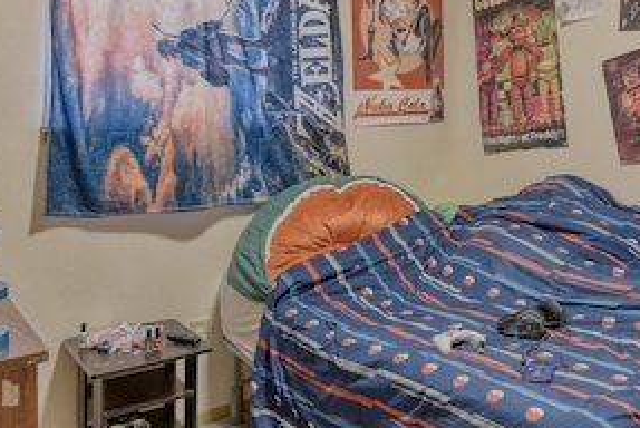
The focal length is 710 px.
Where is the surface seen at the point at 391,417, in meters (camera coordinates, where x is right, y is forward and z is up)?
(0.21, 2.05, -0.56)

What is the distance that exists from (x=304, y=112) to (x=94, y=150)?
0.91 metres

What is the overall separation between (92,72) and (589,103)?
2.16 metres

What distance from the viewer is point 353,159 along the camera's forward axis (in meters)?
3.57

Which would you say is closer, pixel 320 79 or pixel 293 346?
pixel 293 346

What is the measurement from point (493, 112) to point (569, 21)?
677 mm

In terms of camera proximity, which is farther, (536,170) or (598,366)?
(536,170)

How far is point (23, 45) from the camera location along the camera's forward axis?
9.25 feet

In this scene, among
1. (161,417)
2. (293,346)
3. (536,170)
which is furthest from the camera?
(536,170)

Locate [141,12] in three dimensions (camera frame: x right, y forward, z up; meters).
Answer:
(-0.70, 2.95, 0.82)

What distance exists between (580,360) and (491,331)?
357 millimetres

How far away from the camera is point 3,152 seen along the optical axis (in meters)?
2.84

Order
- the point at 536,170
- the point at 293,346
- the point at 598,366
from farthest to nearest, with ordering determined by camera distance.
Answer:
the point at 536,170 > the point at 293,346 > the point at 598,366

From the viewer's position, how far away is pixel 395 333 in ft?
7.49

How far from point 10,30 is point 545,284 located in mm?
2168

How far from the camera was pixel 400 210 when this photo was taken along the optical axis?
10.6 ft

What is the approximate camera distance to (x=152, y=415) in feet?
9.84

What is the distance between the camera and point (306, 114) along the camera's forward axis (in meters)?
3.35

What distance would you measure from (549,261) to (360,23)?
62.1 inches

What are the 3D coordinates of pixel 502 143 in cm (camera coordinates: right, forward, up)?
(98, 370, 37)

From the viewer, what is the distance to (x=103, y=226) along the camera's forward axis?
3032 mm

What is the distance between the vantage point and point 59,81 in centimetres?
285
